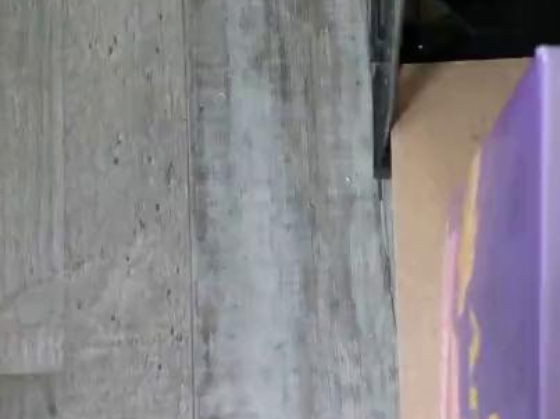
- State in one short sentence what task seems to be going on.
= A purple item seems to be being handled or placed near a tan board, though the exact task is unclear.
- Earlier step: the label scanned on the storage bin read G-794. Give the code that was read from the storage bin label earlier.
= G-794
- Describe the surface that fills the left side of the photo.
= Grey, weathered wood-look planks
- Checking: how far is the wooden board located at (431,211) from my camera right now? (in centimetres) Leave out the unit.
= 30.3
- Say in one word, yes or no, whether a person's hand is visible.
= No
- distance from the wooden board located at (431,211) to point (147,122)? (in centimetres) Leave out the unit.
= 15.2
